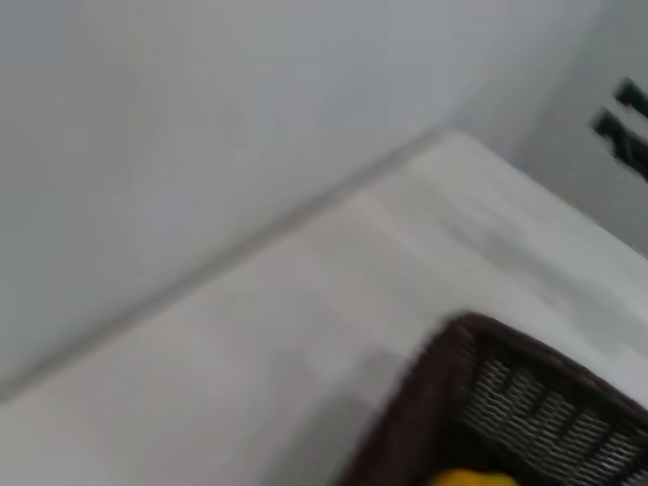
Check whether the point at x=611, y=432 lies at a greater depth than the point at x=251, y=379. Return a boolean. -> False
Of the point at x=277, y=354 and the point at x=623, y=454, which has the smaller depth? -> The point at x=623, y=454, I think.
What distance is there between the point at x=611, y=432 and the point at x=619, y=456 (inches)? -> Straight line: 0.9 inches.
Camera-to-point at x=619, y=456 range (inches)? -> It's about 17.6 inches away.
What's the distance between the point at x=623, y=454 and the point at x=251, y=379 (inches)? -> About 11.1 inches apart.
